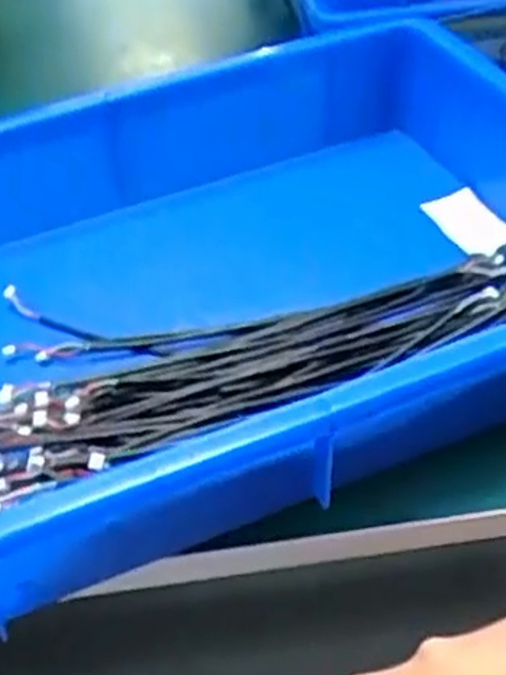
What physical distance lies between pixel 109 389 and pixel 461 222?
239mm

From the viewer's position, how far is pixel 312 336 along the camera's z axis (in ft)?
1.504

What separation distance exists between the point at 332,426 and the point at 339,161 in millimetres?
301

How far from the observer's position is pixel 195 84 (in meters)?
0.544

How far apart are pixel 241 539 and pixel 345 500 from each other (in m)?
0.051

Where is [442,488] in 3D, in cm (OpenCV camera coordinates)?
(8.7, 7.0, 40.4)

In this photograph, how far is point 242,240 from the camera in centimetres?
60.0

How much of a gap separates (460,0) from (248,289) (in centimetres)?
22.3

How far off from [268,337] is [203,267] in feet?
0.489

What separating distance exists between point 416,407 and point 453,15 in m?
0.326

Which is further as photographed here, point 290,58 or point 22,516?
point 290,58

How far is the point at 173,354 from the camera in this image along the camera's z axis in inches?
18.25

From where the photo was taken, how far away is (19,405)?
17.20 inches

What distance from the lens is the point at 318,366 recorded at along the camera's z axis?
43.7 cm

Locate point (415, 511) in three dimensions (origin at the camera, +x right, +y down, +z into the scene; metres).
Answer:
(0.072, 0.078, 0.390)

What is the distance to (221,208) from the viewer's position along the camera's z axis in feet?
1.929

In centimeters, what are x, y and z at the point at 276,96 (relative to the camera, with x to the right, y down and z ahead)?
(1.4, -15.0, 57.8)

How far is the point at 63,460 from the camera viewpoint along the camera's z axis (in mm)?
393

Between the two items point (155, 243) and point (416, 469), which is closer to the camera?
point (416, 469)

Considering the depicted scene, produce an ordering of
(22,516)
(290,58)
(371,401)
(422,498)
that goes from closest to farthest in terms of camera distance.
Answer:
1. (22,516)
2. (371,401)
3. (422,498)
4. (290,58)

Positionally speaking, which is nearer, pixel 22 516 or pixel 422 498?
pixel 22 516

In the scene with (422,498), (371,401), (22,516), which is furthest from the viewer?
(422,498)

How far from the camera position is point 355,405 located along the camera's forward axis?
349 millimetres
